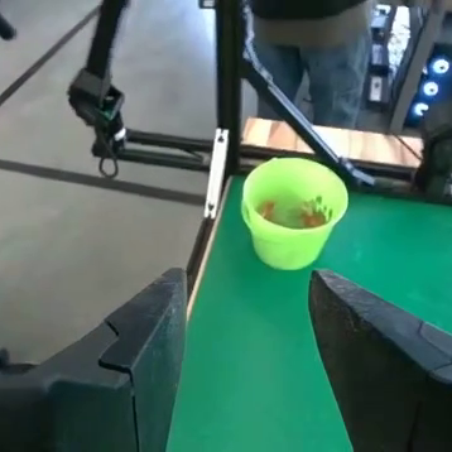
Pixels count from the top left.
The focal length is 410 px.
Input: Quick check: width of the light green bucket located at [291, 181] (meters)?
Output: 0.142 m.
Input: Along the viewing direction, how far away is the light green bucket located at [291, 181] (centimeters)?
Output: 64.8 cm.
